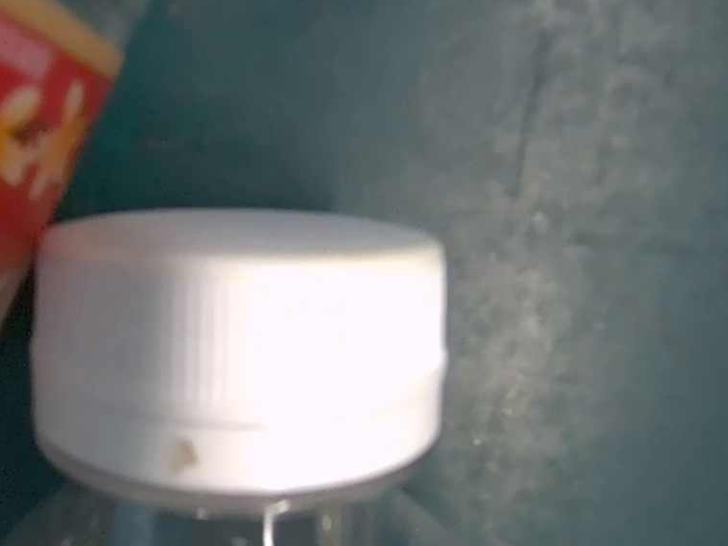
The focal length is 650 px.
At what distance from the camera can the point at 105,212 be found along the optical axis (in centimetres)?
8.5

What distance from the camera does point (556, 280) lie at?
0.316 feet

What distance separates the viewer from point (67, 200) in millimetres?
83

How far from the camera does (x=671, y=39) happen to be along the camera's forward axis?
94 mm

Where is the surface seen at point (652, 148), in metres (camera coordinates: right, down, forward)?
(0.035, -0.014, 0.096)

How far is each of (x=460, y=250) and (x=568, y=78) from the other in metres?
0.02

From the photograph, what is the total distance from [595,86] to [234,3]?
46 mm

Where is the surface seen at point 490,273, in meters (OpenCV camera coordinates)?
(0.016, 0.001, 0.095)

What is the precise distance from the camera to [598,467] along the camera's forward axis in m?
0.10

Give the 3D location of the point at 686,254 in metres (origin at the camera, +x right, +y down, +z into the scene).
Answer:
(0.040, -0.001, 0.099)

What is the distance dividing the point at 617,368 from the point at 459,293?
0.02 meters

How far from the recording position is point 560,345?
0.10 meters

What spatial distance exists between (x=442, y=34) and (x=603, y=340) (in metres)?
0.04

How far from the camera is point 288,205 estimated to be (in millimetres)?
89

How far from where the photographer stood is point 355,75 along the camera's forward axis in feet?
0.29

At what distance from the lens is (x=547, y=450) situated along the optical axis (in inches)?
3.94
